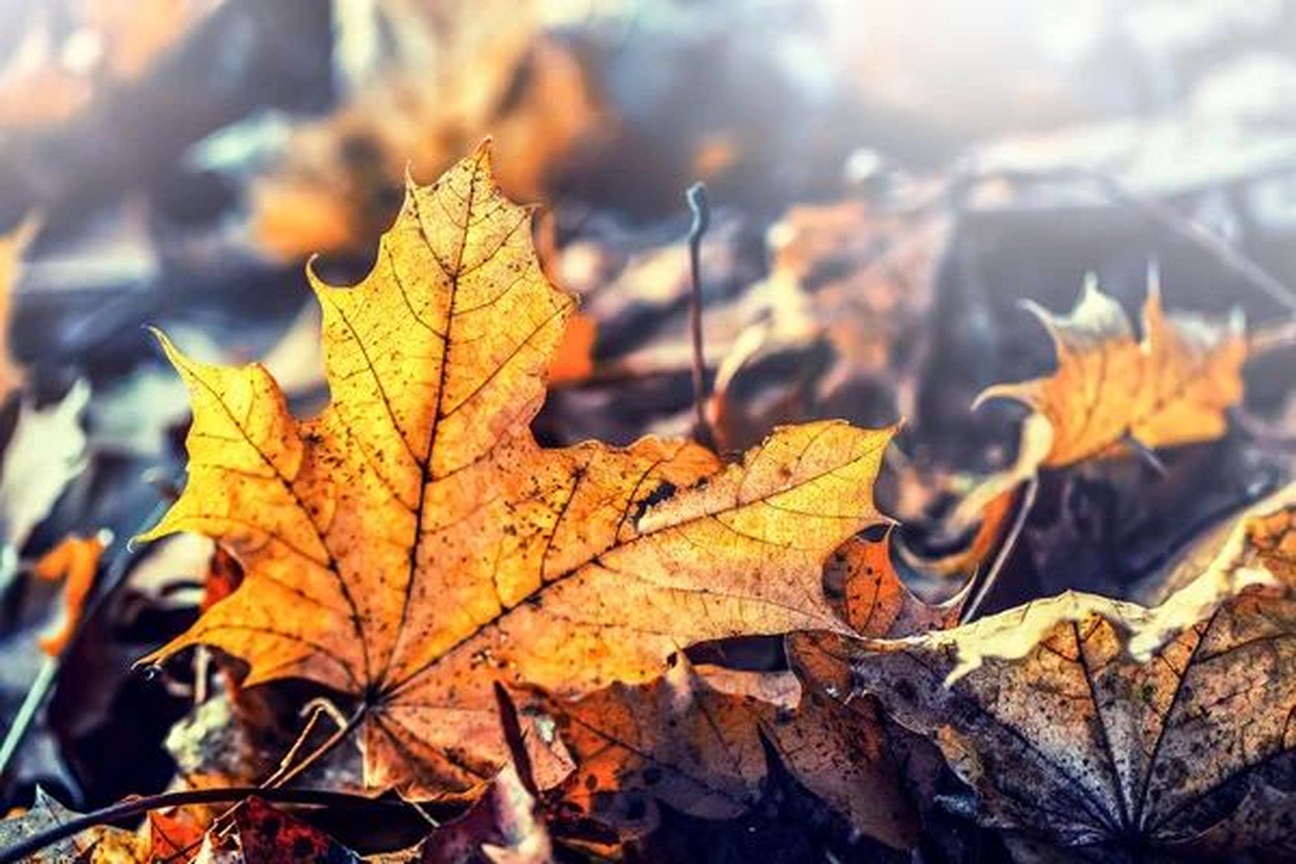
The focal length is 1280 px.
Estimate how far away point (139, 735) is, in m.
0.243
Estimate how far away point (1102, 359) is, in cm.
25.0
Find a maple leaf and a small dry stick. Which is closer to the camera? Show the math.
Maple leaf: pixel (482, 506), depth: about 20.0 cm
Small dry stick: pixel (696, 312), depth: about 24.4 cm
Comparison: 20.0 < 24.4
Closer: maple leaf
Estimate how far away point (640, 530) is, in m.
0.197
